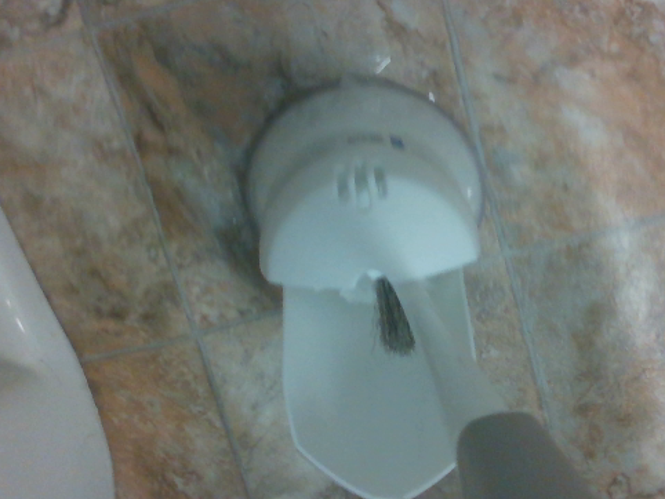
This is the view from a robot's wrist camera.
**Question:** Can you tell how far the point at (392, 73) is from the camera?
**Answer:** 45.7cm

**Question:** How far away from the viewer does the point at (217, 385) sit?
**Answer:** 51.0cm

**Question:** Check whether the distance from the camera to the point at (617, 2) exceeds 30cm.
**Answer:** yep

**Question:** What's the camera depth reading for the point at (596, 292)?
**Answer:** 48.2cm

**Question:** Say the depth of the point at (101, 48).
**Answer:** 46.1cm

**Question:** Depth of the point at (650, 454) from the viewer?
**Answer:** 50.7cm

